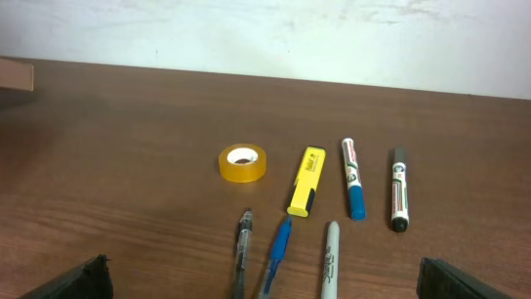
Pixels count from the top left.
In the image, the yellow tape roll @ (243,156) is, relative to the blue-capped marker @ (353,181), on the left.
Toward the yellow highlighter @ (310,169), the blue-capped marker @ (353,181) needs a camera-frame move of 1.8 inches to the left, 0.5 inches up and 0.7 inches forward.
